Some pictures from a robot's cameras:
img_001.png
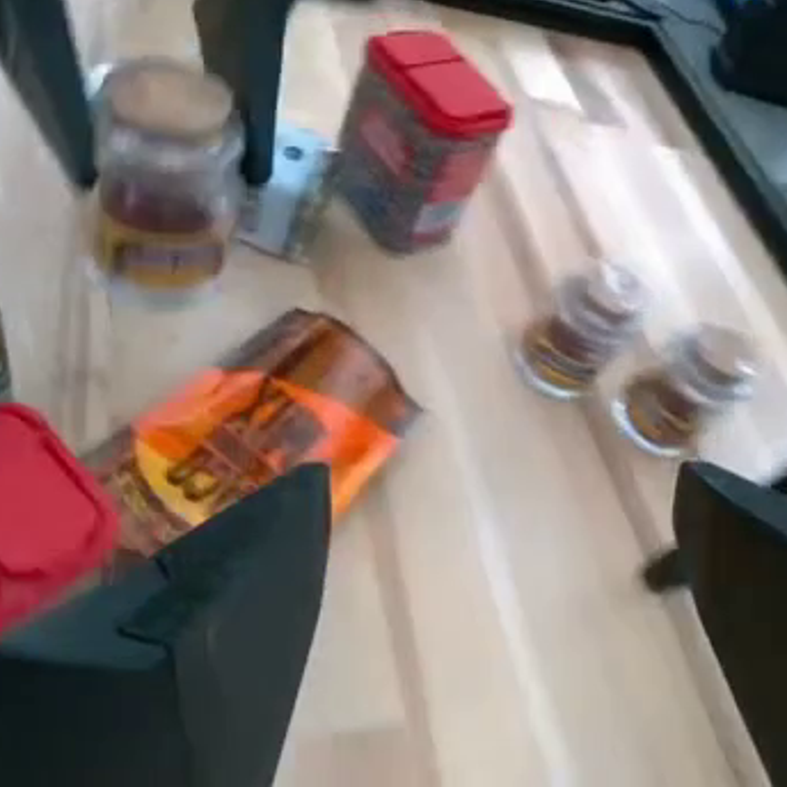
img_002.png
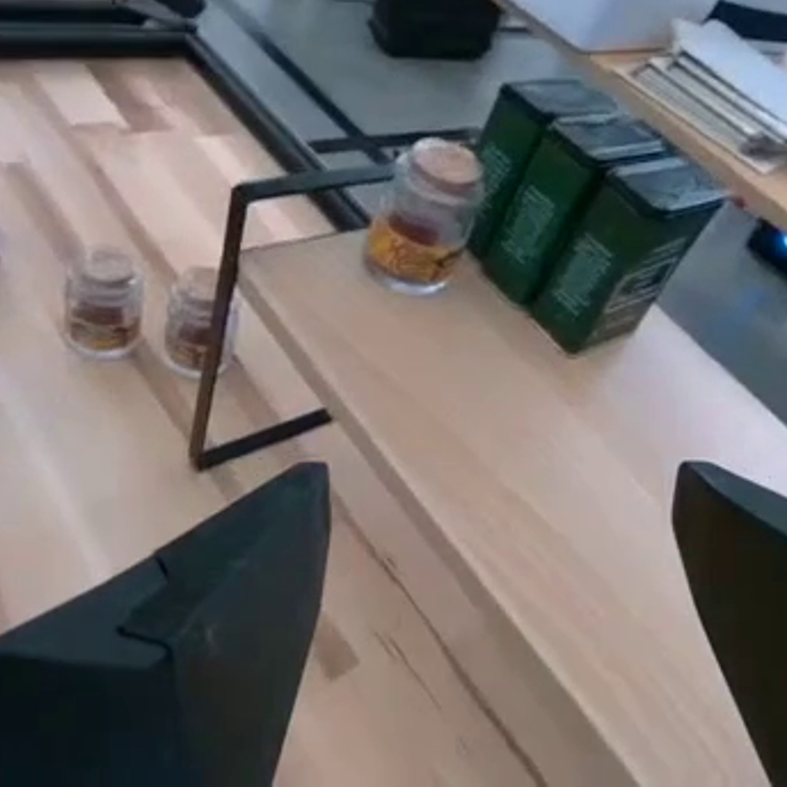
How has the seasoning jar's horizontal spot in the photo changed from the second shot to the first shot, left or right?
Left
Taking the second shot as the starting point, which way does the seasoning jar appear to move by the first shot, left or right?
Left
